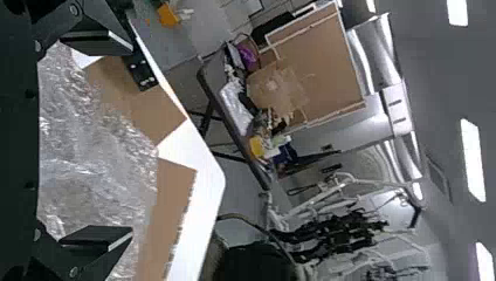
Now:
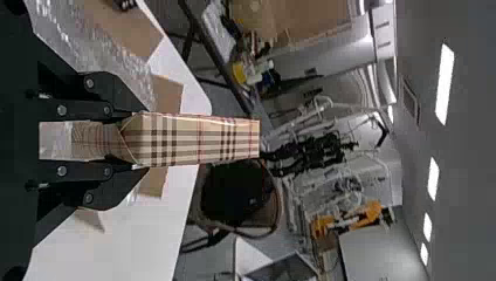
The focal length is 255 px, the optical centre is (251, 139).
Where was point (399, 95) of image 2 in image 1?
[424, 170]
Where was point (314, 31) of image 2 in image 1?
[328, 109]
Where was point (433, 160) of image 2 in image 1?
[481, 246]
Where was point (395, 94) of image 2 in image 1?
[419, 169]
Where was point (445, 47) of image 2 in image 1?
[465, 122]
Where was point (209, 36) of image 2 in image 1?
[227, 111]
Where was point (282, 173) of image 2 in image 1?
[304, 258]
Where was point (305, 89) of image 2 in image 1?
[324, 165]
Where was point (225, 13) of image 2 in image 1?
[242, 91]
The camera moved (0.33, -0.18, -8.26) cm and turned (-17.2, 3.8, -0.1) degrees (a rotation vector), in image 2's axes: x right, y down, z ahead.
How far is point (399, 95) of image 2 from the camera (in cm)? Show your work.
Match in image 1: (424, 170)
Lens distortion: small
Corrected for the turn = (424, 170) rotated by (17.2, -3.8, 0.1) degrees = (402, 93)
Disparity in x = 402 − 399 = 3 px, too small to triangulate
Depth by eye ≈ 531.9 cm
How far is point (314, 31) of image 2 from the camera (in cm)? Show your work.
Match in image 1: (328, 109)
Lens distortion: small
Corrected for the turn = (328, 109) rotated by (17.2, -3.8, 0.1) degrees = (316, 27)
Disparity in y = 27 − 31 = -4 px, too small to triangulate
Depth by eye ≈ 343.6 cm
